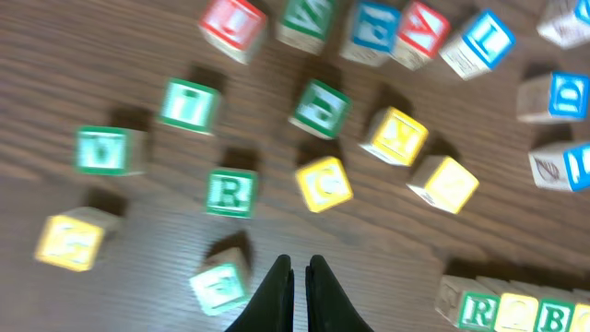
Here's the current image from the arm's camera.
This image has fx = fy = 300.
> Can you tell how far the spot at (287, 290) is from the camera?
I'd estimate 0.074m.
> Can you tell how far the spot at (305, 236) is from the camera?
I'd estimate 0.233m.
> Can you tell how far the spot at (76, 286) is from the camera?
I'd estimate 0.218m.
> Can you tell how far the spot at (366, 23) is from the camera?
I'd estimate 0.200m.
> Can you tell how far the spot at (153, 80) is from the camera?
I'd estimate 0.217m.
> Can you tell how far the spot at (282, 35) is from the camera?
I'd estimate 0.212m.
